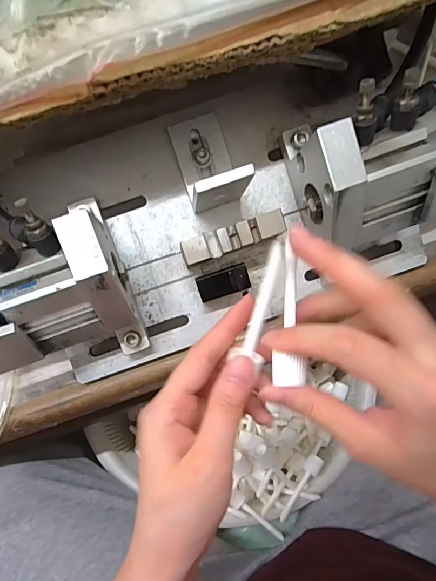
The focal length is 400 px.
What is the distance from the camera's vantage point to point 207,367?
213 mm

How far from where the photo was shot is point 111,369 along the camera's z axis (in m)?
0.294

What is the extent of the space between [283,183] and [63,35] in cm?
16.2

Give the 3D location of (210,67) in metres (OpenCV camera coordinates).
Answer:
(-0.004, -0.113, 0.226)

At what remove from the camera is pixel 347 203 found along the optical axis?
0.812 feet

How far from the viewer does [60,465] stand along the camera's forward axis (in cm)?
38.9

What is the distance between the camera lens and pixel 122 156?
0.995ft

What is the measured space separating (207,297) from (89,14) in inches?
6.46

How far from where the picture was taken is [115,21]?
0.682ft

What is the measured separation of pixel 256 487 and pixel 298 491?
0.051 metres

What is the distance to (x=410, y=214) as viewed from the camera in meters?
0.272

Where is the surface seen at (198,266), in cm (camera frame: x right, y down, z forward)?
(-1.5, -1.5, 30.0)

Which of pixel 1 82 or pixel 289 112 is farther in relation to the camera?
pixel 289 112

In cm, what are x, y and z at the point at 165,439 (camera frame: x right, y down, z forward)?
(-2.7, 7.6, 19.2)

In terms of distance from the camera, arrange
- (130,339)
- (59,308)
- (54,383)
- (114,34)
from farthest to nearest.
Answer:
1. (54,383)
2. (130,339)
3. (59,308)
4. (114,34)

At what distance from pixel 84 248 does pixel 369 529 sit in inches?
14.76

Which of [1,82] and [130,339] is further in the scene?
[130,339]

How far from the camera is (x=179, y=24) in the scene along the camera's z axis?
208 millimetres

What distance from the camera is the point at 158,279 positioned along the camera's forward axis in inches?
11.69

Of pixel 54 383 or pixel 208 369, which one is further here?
pixel 54 383

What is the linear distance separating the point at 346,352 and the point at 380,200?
124 millimetres

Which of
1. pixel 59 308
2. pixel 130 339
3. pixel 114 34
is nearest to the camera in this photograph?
pixel 114 34

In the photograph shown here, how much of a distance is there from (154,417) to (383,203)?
19.0 centimetres
